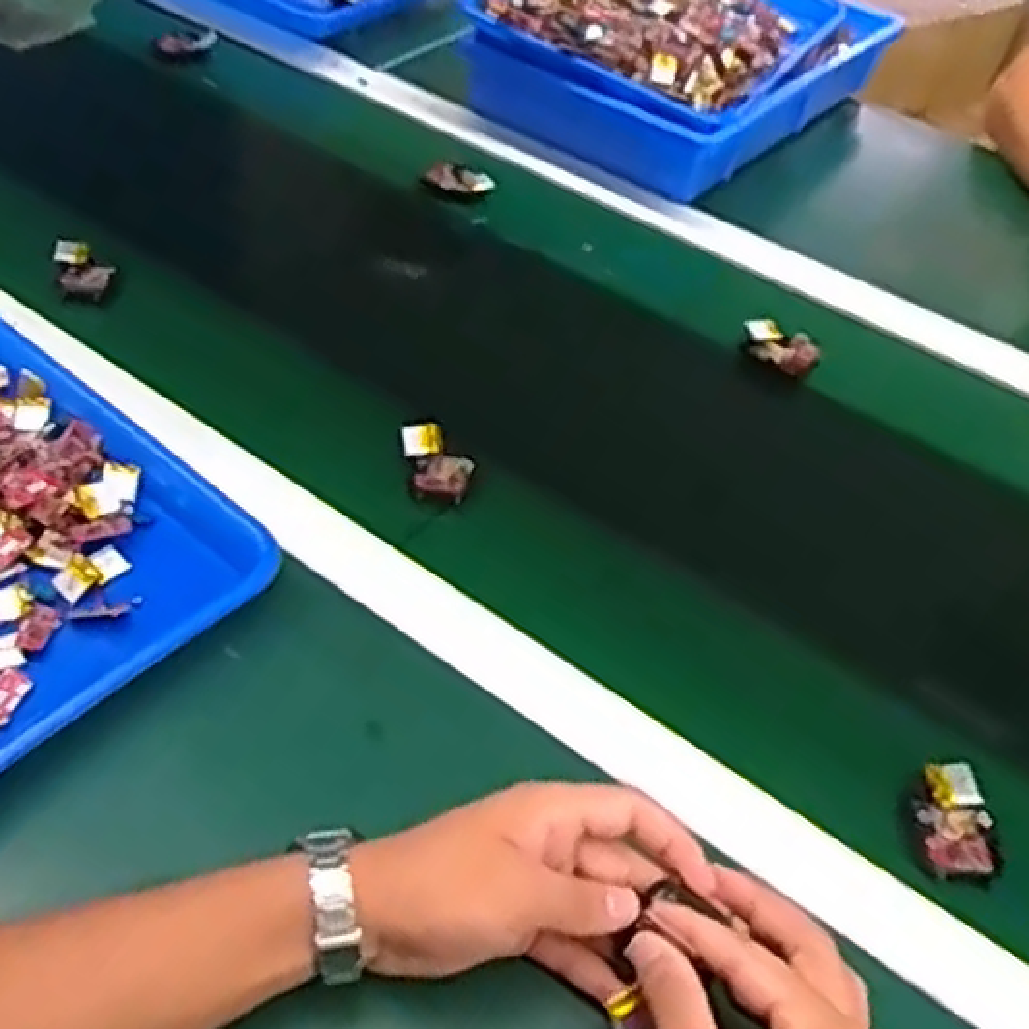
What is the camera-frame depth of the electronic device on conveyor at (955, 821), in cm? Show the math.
Opposite edges: (945, 761), (963, 880)
Actual size parallel to the image plane ≈ 5.6 cm
Apparent size = √((963 - 945)² + (880 - 761)²) = 120 px
Focal length ≈ 1180 px
Distance from the camera = focal length × actual size / apparent size = 1180 × 5.6 / 120 = 55.1 cm
